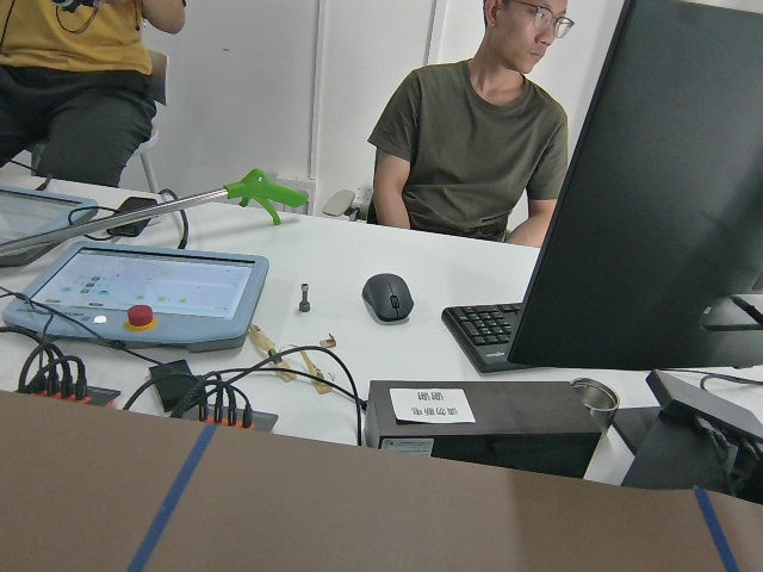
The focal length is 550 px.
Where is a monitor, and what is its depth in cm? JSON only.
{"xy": [647, 273], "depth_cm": 47.4}
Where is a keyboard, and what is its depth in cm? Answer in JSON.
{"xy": [483, 328], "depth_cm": 78.6}
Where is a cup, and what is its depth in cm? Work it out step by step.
Position in the image: (602, 402)
Endpoints: (587, 378), (613, 419)
Size in pixels = sqrt((613 - 587)^2 + (419 - 378)^2) = 49 px
Real size ≈ 5.6 cm
Depth = focal length * real size / size in pixels = 550 * 5.6 / 49 = 62.9 cm
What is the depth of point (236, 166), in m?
2.358
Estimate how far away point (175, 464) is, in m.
0.415
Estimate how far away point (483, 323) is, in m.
0.799
